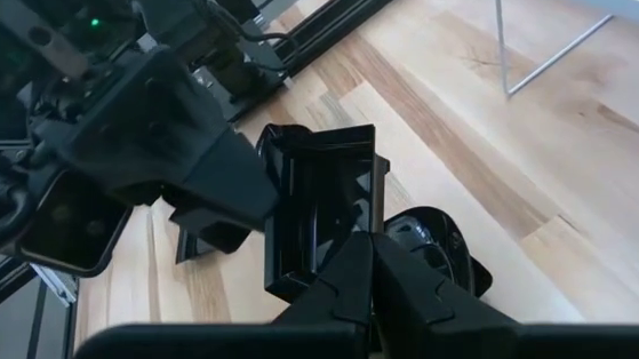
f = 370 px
| shallower of the surface at (97, 13) and the surface at (207, 269) | The surface at (97, 13) |
| the black square mini plate at (317, 199) z-depth | 15.5 cm |
| the surface at (124, 242) behind the surface at (302, 208) (depth) | 38.6 cm |
